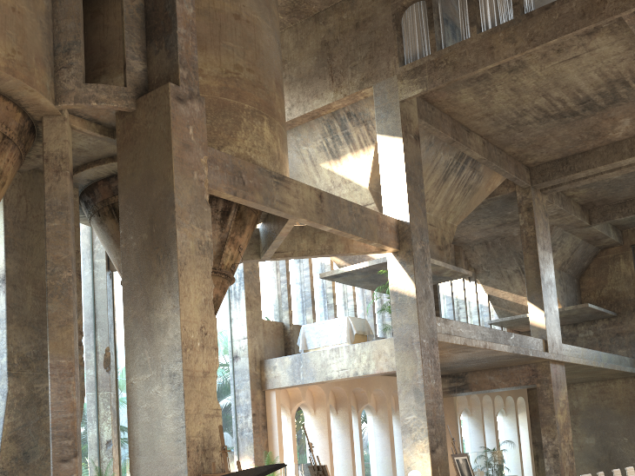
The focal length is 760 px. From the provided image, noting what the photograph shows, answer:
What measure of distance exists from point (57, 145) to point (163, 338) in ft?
9.88

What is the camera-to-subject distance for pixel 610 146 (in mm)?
20981

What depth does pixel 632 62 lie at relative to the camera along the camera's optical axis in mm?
16837

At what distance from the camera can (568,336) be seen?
2974cm

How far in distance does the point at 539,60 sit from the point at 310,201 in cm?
621

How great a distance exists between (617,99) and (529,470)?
15.6 meters

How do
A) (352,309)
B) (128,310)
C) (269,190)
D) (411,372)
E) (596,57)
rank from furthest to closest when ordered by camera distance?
1. (352,309)
2. (596,57)
3. (411,372)
4. (269,190)
5. (128,310)

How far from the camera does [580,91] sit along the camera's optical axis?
1792 cm

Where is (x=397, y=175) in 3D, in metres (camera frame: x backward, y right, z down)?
(-16.06, 1.64, -1.24)

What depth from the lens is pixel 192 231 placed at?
9.78 m

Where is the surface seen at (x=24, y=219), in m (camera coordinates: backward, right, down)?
(-11.96, -4.52, -0.28)

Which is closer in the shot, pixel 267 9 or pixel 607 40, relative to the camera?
pixel 267 9

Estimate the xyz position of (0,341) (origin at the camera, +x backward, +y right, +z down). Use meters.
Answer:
(-11.26, -4.73, 1.53)

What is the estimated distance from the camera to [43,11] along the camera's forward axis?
33.7ft

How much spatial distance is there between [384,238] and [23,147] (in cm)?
720

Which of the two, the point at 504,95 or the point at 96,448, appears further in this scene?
the point at 96,448

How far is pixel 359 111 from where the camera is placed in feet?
57.9

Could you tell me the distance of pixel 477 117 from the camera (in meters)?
18.8

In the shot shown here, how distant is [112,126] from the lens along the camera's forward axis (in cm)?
1110

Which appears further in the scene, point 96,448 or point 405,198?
point 96,448

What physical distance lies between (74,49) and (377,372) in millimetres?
8766

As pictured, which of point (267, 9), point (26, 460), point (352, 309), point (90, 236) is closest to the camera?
point (26, 460)

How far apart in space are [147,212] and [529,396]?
2380 centimetres
